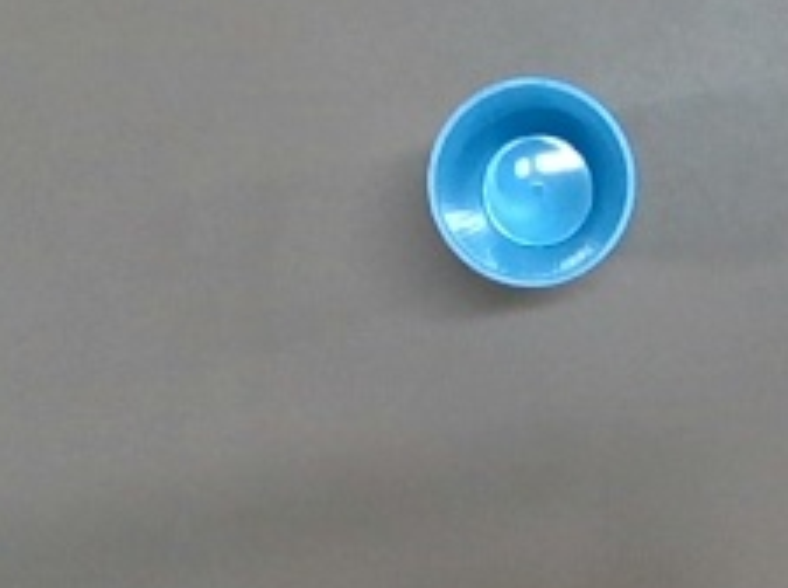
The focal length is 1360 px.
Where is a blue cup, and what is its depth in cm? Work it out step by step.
Pixel: (537, 183)
Edge pixels: (459, 111), (605, 257)
Size in pixels = sqrt((605 - 459)^2 + (257 - 111)^2) = 206 px
Actual size ≈ 8.6 cm
Distance = focal length * actual size / size in pixels = 1360 * 8.6 / 206 = 56.8 cm
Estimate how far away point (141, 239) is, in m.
0.65
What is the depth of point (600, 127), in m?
0.58
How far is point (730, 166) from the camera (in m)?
0.64
